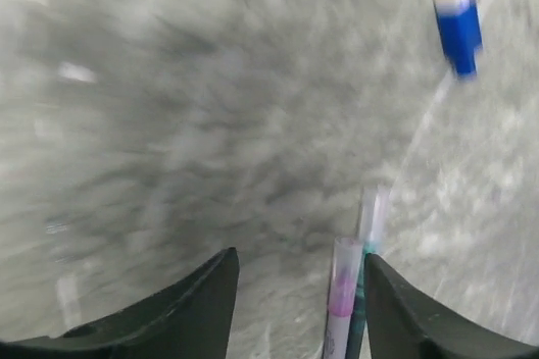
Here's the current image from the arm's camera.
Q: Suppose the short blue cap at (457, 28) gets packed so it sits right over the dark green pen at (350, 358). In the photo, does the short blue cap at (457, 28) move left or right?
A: left
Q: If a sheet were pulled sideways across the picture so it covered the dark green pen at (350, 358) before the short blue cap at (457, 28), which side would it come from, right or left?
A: left
